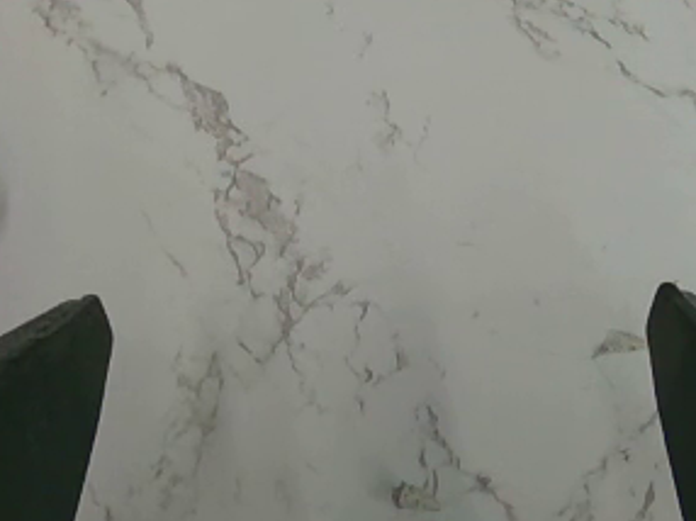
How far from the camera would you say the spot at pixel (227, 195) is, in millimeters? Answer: Estimated at 249 mm.
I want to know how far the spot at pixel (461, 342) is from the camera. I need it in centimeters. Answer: It's about 23.1 cm away.
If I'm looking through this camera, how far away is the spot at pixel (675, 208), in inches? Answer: Depth: 9.7 in.
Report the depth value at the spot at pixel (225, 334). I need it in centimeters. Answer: Estimated at 23.2 cm.
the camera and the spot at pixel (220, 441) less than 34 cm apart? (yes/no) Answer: Yes
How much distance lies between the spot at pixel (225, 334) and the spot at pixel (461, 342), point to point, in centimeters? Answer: It's about 5.7 cm.
